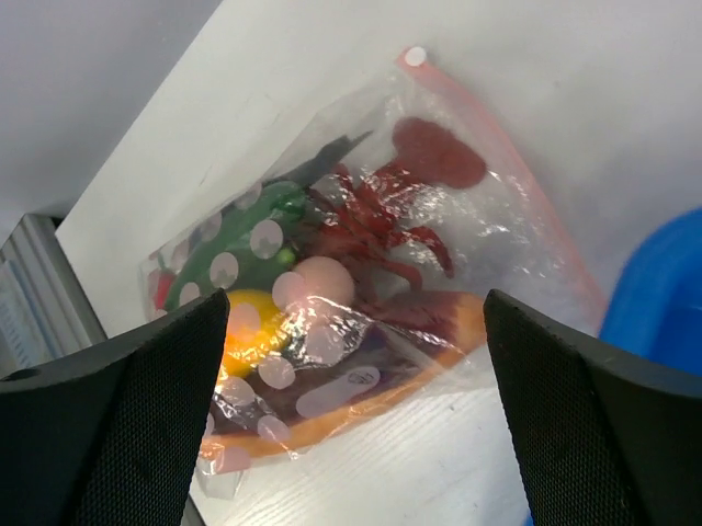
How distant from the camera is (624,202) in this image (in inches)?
10.79

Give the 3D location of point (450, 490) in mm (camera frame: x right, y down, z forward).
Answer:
(68, 162, 308)

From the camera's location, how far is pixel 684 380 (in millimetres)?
81

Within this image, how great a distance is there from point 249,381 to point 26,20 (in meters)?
0.396

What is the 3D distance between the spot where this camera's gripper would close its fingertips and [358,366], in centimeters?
14.3

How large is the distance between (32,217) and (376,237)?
0.467m

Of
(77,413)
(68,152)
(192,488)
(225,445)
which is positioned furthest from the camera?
(68,152)

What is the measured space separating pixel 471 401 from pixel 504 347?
194 millimetres

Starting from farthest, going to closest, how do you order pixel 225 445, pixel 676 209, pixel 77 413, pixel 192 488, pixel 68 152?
pixel 68 152 > pixel 192 488 > pixel 225 445 > pixel 676 209 > pixel 77 413

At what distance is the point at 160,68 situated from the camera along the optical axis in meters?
0.464

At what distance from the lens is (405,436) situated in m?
0.325

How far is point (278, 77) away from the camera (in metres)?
0.398

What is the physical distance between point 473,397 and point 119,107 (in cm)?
47.2

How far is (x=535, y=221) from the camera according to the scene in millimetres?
296

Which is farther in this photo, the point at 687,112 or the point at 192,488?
the point at 192,488

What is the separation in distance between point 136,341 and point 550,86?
30.9 cm

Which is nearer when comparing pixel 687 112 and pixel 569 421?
pixel 569 421

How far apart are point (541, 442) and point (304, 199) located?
8.94 inches

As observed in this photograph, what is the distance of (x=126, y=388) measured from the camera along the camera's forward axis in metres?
0.086

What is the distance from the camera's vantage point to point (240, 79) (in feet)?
1.367

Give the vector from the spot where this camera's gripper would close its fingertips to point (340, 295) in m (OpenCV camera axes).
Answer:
(-0.009, 0.002, 0.129)

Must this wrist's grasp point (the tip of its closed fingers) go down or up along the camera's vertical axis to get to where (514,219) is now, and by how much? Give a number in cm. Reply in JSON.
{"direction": "up", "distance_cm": 5.0}

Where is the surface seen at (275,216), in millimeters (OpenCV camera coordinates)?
(-54, -34, 292)

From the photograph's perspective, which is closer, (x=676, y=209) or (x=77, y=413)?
(x=77, y=413)

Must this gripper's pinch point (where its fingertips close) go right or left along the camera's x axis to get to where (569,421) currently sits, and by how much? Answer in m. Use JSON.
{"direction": "right", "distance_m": 0.047}

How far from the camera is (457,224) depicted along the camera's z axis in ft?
1.046

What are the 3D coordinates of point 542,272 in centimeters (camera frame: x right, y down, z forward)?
(12.7, 0.4, 29.2)
